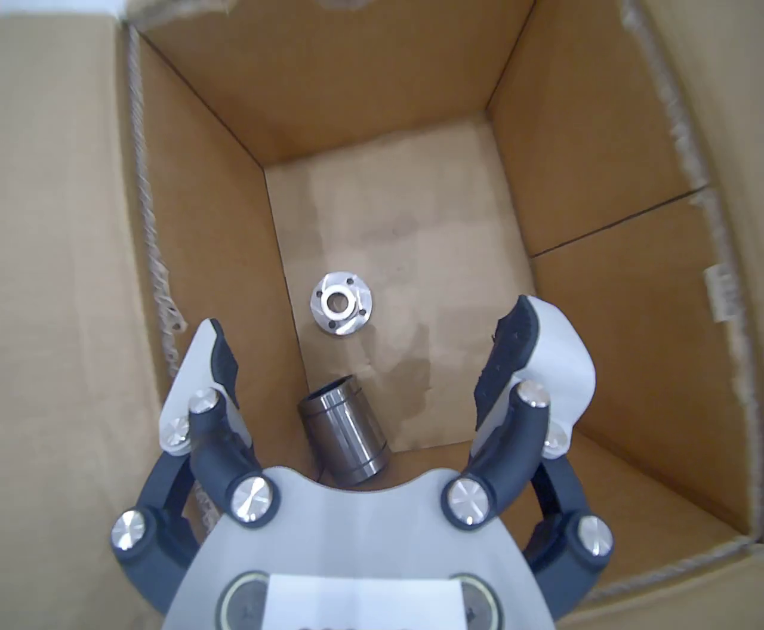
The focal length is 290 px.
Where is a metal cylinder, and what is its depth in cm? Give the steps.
Pixel: (346, 436)
Edges: (314, 447), (375, 418)
Span in the image = sqrt((375 - 314)^2 + (447 - 418)^2) = 68 px
Physical span: about 5.1 cm
Distance from the camera = focal length * physical span / span in the image = 290 * 5.1 / 68 = 21.8 cm
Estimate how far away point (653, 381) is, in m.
0.13
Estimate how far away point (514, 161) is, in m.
0.22
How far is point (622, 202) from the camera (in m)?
0.13
